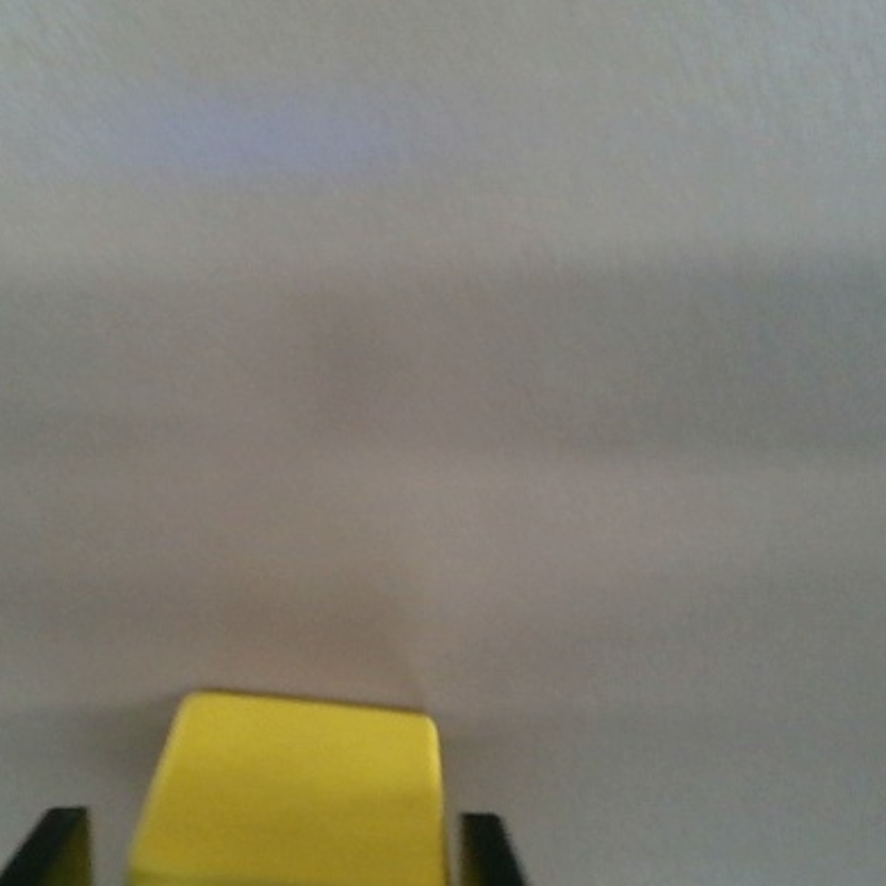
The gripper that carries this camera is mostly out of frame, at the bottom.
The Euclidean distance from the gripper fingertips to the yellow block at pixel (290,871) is 4 cm.
